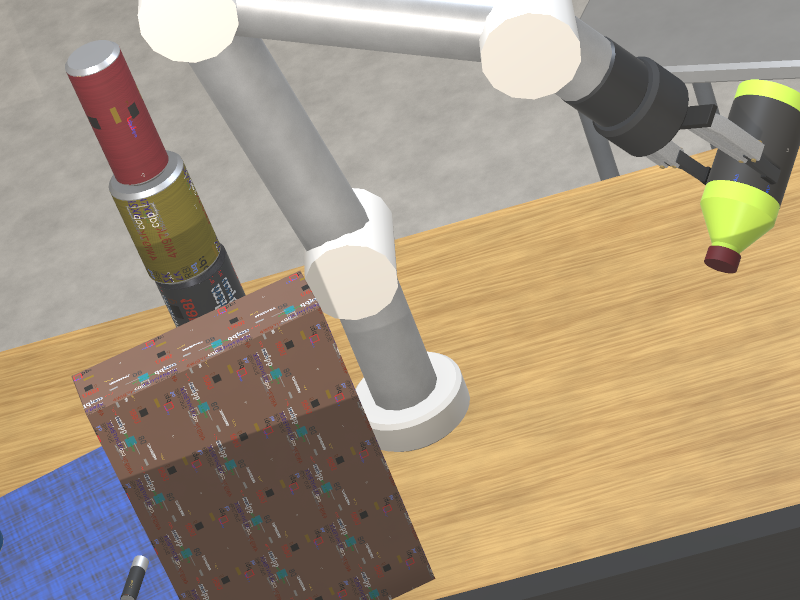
100 cm: is the box at (254, 457) farther than that from the camera? Reply YES or NO.
Answer: YES
I'd like to know the distance between the can at (168, 224) and the box at (254, 457). (in centimeters)
Answer: 36 cm
What's the camera's distance to the bottle at (742, 187) in centimeters?
Answer: 233 cm
Estimate how far from the lens the can at (168, 224) is. (in centimeters)
Answer: 248 cm
I want to know how far the spot at pixel (371, 320) is from the camera. (in centimeters)
Answer: 240 cm
How far is the bottle at (742, 187) away from the spot at pixel (371, 320) in centimeters?
Answer: 35 cm
Which is farther away in this picture, the spot at pixel (230, 241) or the spot at pixel (376, 550)?
Answer: the spot at pixel (230, 241)
Which object, the spot at pixel (305, 565) or the spot at pixel (666, 64), has more distance to the camera?
Answer: the spot at pixel (666, 64)
